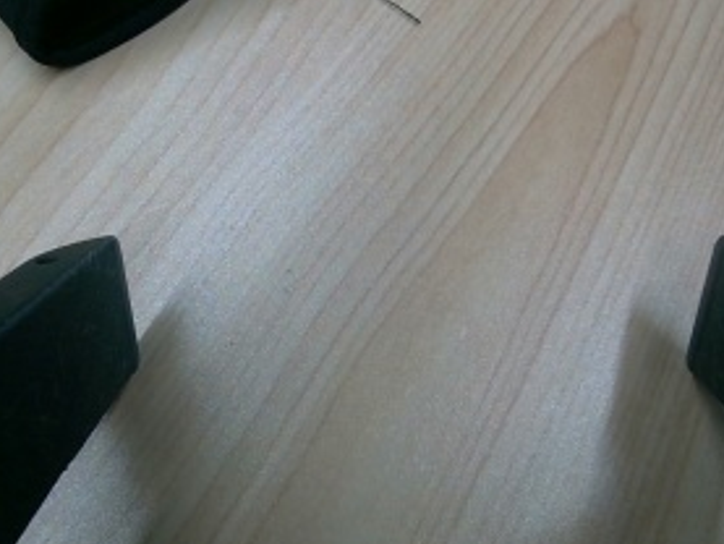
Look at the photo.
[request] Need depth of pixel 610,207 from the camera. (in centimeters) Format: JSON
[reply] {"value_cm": 10.6}
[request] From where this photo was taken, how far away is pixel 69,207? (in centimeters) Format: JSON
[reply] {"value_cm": 10.7}
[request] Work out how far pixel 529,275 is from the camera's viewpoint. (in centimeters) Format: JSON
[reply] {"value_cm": 10.1}
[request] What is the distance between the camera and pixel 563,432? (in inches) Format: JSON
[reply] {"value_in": 3.6}
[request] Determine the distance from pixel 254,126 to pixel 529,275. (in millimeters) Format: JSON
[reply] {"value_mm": 60}
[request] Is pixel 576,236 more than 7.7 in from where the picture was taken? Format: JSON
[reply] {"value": false}
